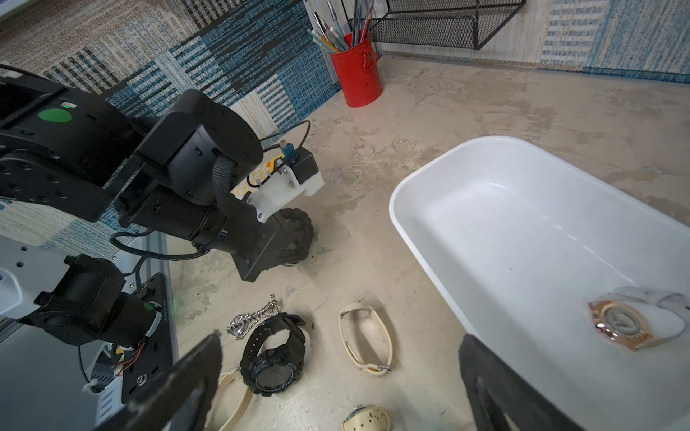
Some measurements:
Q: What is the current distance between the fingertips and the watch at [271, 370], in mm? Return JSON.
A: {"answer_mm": 199}
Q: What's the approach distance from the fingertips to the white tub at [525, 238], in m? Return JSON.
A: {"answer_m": 0.167}
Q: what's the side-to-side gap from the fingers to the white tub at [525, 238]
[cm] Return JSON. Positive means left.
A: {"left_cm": -20.3}
